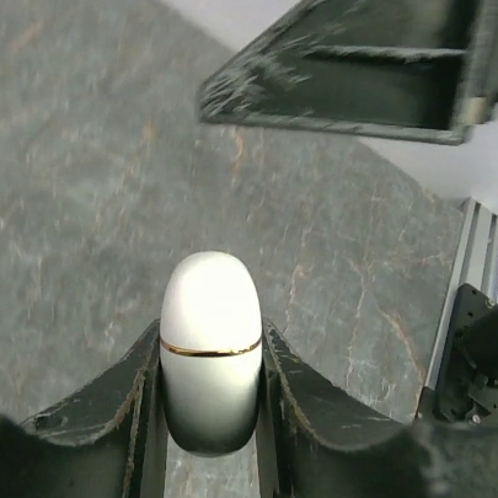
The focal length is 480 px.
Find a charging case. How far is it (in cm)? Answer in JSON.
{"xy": [210, 299], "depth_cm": 10.7}
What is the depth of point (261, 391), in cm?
11.0
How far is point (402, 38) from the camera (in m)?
0.141
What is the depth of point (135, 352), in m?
0.117
